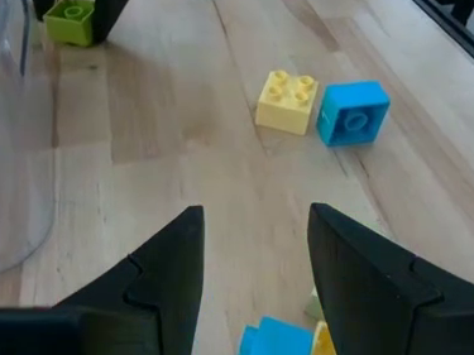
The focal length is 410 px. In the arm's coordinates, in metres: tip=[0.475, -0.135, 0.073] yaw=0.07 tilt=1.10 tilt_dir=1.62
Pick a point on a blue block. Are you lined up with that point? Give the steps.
Blue block: at (354, 105)
Spot straight below the gripper: (239, 333)
Error right in the image: about 0.065 m
Error up in the image: about 0.110 m
Image right, in the arm's axes = (cos(yaw), sin(yaw)) = (cos(0.07), sin(0.07)) = (0.998, 0.070)
Image up, in the arm's axes = (-sin(yaw), cos(yaw)) = (-0.070, 0.998)
Move = error right * image right + error up * image up = 0.065 * (0.998, 0.070) + 0.110 * (-0.070, 0.998) = (0.057, 0.114) m
Goal = tip + move = (0.475, -0.135) + (0.057, 0.114) = (0.532, -0.021) m
Length of the move = sqrt(0.057^2 + 0.114^2) = 0.127 m
Lined up (within 0.02 m)? 0.127 >= 0.02, so no
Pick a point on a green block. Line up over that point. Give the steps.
Green block: at (68, 18)
Spot straight below the gripper: (239, 333)
Error right in the image: about -0.119 m
Error up in the image: about 0.213 m
Image right, in the arm's axes = (cos(yaw), sin(yaw)) = (cos(0.07), sin(0.07)) = (0.998, 0.070)
Image up, in the arm's axes = (-sin(yaw), cos(yaw)) = (-0.070, 0.998)
Move = error right * image right + error up * image up = -0.119 * (0.998, 0.070) + 0.213 * (-0.070, 0.998) = (-0.134, 0.204) m
Goal = tip + move = (0.475, -0.135) + (-0.134, 0.204) = (0.341, 0.069) m
Length of the move = sqrt((-0.134)^2 + 0.204^2) = 0.244 m
Lined up before the move (within 0.02 m)? 0.244 >= 0.02, so no
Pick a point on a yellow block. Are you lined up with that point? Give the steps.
Yellow block: at (290, 90)
Spot straight below the gripper: (239, 333)
Error right in the image: about 0.034 m
Error up in the image: about 0.137 m
Image right, in the arm's axes = (cos(yaw), sin(yaw)) = (cos(0.07), sin(0.07)) = (0.998, 0.070)
Image up, in the arm's axes = (-sin(yaw), cos(yaw)) = (-0.070, 0.998)
Move = error right * image right + error up * image up = 0.034 * (0.998, 0.070) + 0.137 * (-0.070, 0.998) = (0.024, 0.139) m
Goal = tip + move = (0.475, -0.135) + (0.024, 0.139) = (0.499, 0.004) m
Length of the move = sqrt(0.024^2 + 0.139^2) = 0.141 m
Lined up (within 0.02 m)? 0.141 >= 0.02, so no
